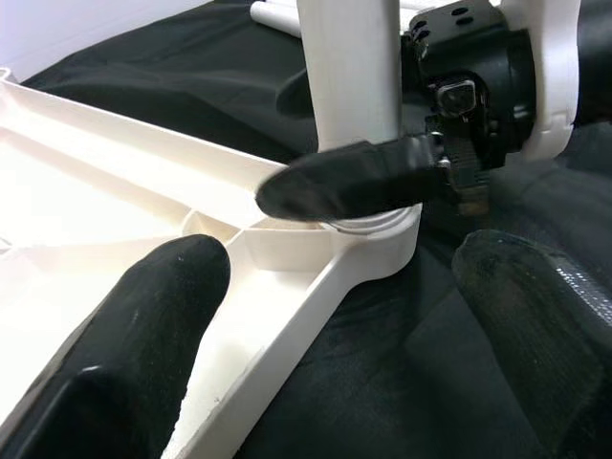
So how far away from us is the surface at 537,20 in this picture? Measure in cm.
11.2 centimeters
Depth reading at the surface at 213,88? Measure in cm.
32.6 centimeters
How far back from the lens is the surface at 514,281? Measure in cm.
7.4 centimeters
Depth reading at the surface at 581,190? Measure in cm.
19.2 centimeters
